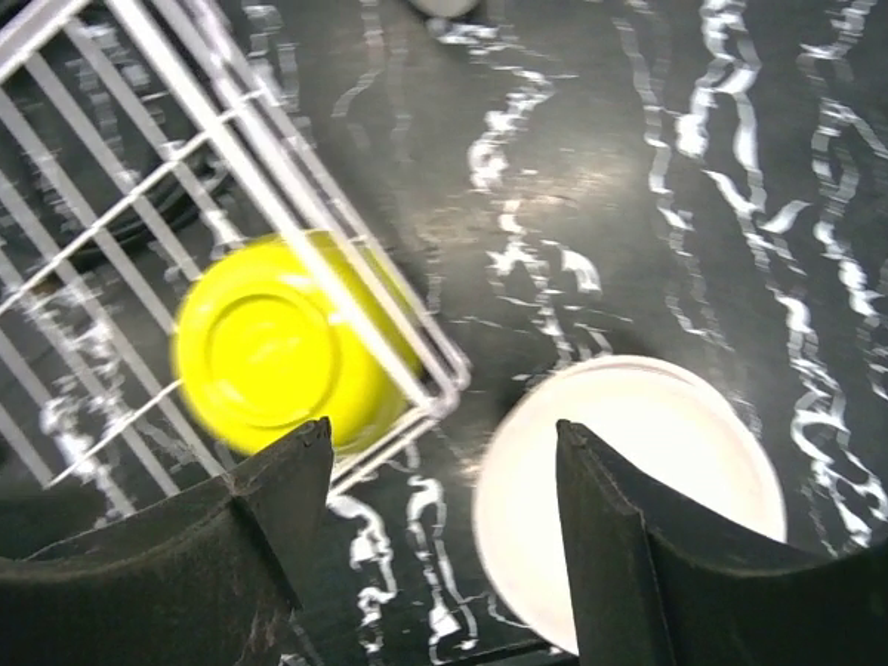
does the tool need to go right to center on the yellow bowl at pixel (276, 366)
No.

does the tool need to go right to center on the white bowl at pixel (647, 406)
Yes.

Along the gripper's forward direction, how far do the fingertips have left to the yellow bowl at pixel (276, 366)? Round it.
Looks like 9 centimetres.

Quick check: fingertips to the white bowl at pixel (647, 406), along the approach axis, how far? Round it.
The white bowl at pixel (647, 406): 6 centimetres.

